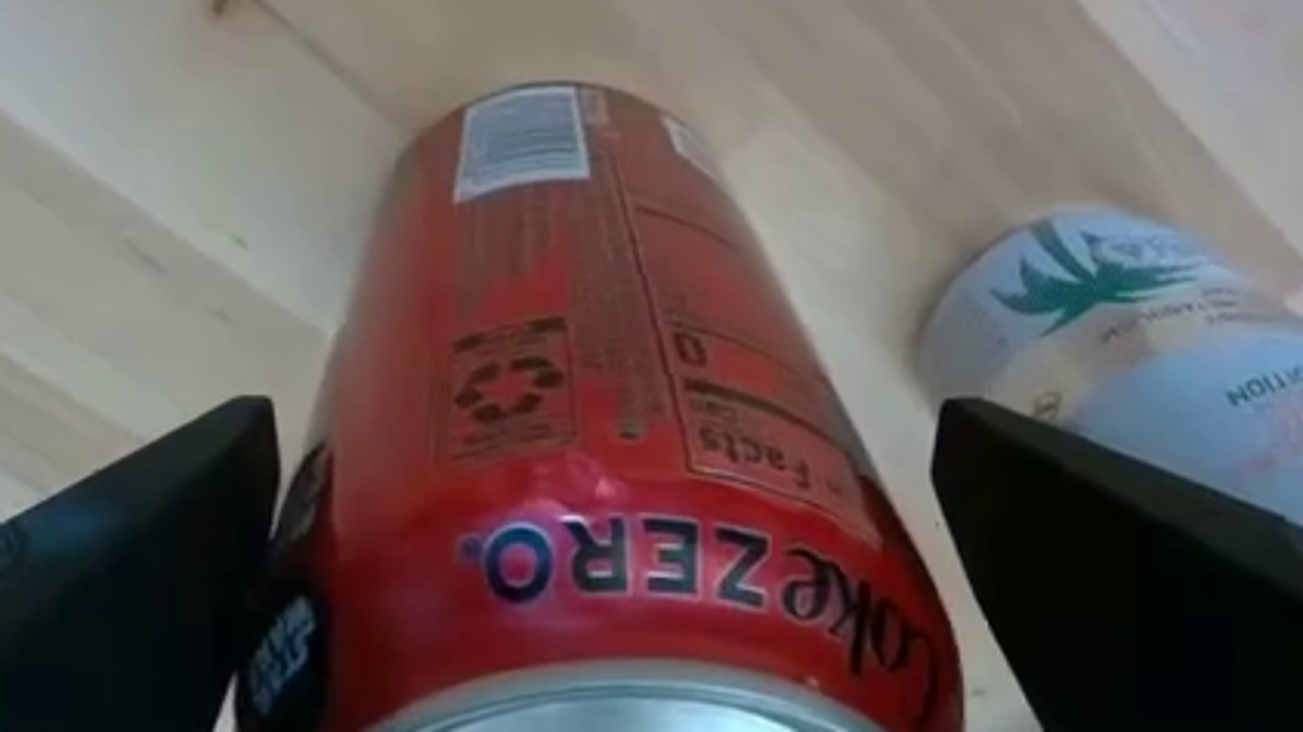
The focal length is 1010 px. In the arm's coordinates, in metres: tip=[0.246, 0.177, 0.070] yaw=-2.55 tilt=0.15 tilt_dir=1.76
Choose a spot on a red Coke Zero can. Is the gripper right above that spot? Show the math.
Red Coke Zero can: at (606, 501)
Going straight down, the gripper lands at: (635, 447)
Gap right in the picture ≈ -0.004 m
Gap up in the picture ≈ 0.017 m, after correcting for the viewing angle (in raw pixels, the point is below the landing spot)
Picture right, in the arm's axes = (cos(yaw), sin(yaw)) = (cos(-2.55), sin(-2.55)) = (-0.830, -0.558)
Picture up, in the arm's axes = (-sin(yaw), cos(yaw)) = (0.558, -0.830)
Move = gap right × picture right + gap up × picture up = -0.004 × (-0.830, -0.558) + 0.017 × (0.558, -0.830) = (0.013, -0.012) m
New position = tip + move = (0.246, 0.177) + (0.013, -0.012) = (0.259, 0.165) m
Length of the move = √(0.013² + (-0.012)²) = 0.018 m
Lined up (within 0.02 m)? 0.018 < 0.02, so yes
